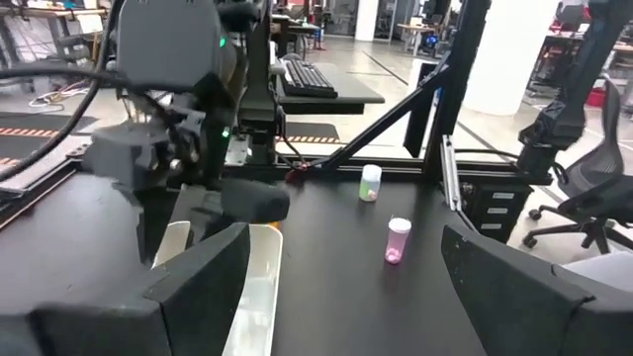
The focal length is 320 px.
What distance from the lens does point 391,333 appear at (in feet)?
1.170

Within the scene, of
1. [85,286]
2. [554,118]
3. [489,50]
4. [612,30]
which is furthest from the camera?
[489,50]

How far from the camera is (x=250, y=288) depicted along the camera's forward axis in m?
0.393

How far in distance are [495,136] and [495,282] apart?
3589mm

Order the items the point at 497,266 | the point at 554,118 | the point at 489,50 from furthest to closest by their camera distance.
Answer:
the point at 489,50
the point at 554,118
the point at 497,266

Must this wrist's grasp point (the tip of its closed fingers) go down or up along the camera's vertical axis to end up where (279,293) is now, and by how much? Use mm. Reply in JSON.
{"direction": "down", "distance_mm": 119}

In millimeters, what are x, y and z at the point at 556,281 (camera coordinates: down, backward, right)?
(21, -66, 49)

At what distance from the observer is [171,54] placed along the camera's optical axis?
194 mm

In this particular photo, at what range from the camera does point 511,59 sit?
3490mm

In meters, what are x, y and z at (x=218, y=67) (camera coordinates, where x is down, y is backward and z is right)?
(-0.074, -0.207, -0.066)

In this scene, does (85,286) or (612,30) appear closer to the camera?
(85,286)

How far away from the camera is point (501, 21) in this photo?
3.346 m

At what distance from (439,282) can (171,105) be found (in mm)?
385

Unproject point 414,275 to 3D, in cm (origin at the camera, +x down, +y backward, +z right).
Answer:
(12.9, -43.7, 13.1)

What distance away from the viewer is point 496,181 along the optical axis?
690 mm

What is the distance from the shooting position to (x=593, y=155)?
1.581 meters

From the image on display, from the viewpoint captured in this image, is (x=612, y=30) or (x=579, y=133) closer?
(x=612, y=30)

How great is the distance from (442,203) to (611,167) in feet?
4.679

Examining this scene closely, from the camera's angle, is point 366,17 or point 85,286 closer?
point 85,286

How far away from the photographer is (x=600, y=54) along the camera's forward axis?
1.799ft

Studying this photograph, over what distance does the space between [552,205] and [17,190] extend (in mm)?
2633

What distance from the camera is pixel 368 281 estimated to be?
1.384 feet

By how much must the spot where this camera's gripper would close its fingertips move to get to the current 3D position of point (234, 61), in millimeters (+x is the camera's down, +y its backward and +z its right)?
(-123, -168, -84)

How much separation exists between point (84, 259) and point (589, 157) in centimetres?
205.4

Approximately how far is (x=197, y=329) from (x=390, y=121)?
594mm

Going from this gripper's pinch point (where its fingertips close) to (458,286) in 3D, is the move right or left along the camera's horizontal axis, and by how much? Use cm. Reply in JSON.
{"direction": "right", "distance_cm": 3.2}

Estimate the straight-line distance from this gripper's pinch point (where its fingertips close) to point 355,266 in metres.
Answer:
0.351
